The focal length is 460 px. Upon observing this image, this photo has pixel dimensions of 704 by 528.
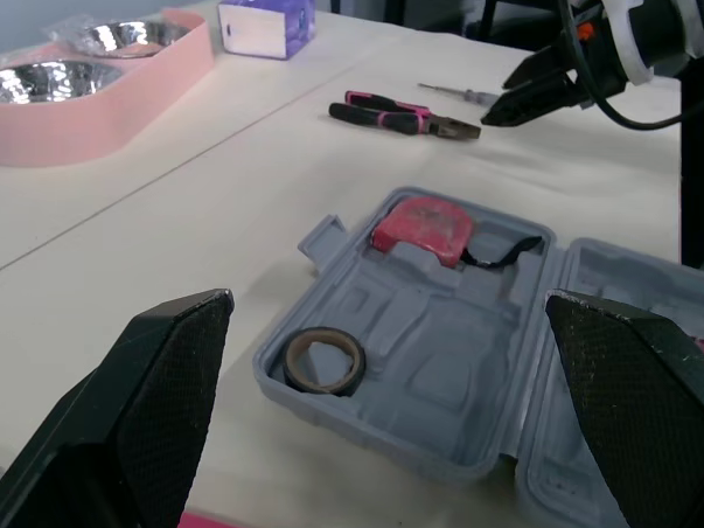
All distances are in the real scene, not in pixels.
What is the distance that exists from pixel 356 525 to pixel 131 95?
1.368 ft

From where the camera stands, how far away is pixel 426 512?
19.2 centimetres

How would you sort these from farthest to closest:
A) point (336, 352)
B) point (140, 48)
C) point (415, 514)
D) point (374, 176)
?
point (140, 48), point (374, 176), point (336, 352), point (415, 514)

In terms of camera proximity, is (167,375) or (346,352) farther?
(346,352)

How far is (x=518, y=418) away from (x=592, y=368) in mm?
142

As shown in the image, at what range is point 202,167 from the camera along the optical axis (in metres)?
0.41

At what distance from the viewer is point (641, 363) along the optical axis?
7.0cm

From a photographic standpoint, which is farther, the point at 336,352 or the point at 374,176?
the point at 374,176

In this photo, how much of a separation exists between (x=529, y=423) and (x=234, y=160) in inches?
12.87

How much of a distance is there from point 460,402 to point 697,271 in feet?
0.62

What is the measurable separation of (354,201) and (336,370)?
17.5 cm

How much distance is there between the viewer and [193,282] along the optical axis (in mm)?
295

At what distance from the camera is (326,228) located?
0.29 m

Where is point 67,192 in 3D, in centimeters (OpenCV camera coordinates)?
(-23.3, -5.9, 37.1)

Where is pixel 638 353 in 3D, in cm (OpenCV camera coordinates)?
(4.4, 1.4, 7.1)

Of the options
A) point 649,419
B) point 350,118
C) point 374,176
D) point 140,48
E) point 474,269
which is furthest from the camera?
point 140,48

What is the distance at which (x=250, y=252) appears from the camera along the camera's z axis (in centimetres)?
31.9

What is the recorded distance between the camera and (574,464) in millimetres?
202

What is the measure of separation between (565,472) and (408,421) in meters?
0.07

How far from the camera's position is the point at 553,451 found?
0.673ft

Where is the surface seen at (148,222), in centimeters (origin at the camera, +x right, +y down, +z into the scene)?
(-15.3, -3.1, 34.3)

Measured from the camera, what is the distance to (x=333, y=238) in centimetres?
29.1

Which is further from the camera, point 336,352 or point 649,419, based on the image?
point 336,352
